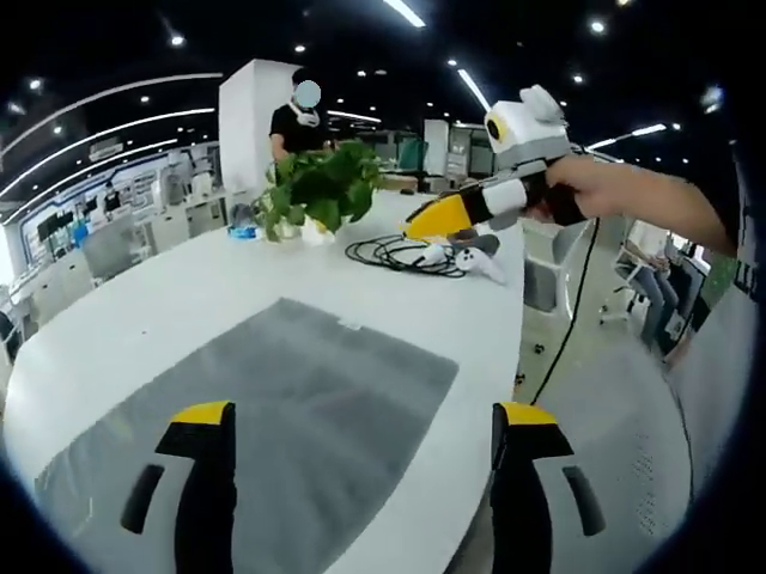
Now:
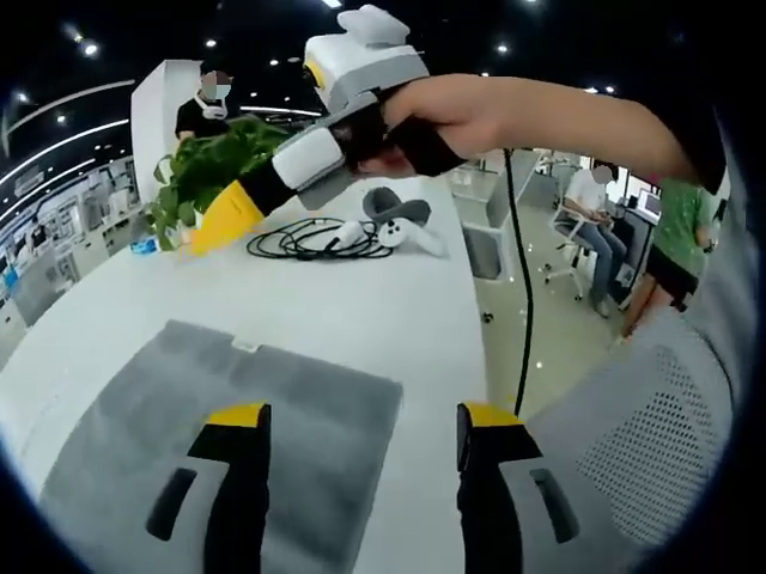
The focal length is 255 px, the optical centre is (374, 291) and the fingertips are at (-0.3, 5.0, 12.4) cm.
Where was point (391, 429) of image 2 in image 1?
[446, 393]
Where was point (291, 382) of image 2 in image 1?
[384, 353]
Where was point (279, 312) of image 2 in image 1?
[376, 306]
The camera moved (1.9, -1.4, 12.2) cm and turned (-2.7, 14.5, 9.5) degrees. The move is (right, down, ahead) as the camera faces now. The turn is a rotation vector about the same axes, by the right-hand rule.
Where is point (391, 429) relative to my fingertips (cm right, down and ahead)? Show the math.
In image 1: (446, 393)
Lens distortion: too large to triangulate
Depth by eye ≈ 18.6 cm
Right of the camera ≈ 1.4 cm
Down from the camera ≈ 11.3 cm
Offset = (right, down, depth) - fingertips = (1.4, 11.3, 18.6) - (-0.3, 5.0, 12.4) = (1.7, 6.3, 6.2) cm
Would closing now pinch that exact spot? no
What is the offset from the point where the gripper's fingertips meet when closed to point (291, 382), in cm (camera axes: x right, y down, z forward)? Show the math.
In image 1: (384, 353)
Lens distortion: too large to triangulate
Depth by eye ≈ 22.5 cm
Right of the camera ≈ -8.0 cm
Down from the camera ≈ 8.7 cm
Offset = (right, down, depth) - fingertips = (-8.0, 8.7, 22.5) - (-0.3, 5.0, 12.4) = (-7.7, 3.7, 10.1) cm
Would closing now pinch that exact spot? no
